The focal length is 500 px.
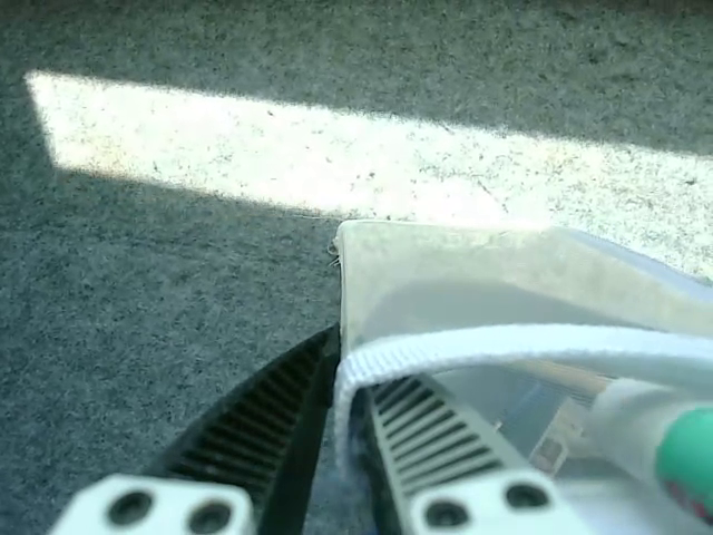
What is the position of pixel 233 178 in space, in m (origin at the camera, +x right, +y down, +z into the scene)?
(-0.074, -0.054, 0.301)

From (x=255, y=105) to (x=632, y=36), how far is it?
0.238 meters

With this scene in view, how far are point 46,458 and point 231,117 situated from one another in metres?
0.217

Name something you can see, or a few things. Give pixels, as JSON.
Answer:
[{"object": "clear pouch", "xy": [468, 280]}]

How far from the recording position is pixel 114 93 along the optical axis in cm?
31.1

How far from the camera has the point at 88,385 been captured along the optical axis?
0.279 m

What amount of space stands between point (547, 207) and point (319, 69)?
0.533 ft

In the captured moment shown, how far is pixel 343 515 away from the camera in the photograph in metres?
0.271

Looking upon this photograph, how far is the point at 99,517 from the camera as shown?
6.9cm

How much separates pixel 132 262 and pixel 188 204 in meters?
0.046

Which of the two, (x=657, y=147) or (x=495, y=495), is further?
(x=657, y=147)

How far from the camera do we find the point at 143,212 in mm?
298

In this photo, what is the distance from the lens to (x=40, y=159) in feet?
0.993

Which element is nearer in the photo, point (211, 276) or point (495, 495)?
point (495, 495)

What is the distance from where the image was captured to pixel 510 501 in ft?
0.249

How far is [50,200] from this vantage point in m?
0.298

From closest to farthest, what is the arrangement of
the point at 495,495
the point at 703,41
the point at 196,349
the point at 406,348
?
the point at 495,495
the point at 406,348
the point at 196,349
the point at 703,41

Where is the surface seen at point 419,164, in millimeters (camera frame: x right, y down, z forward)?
(37, -63, 302)
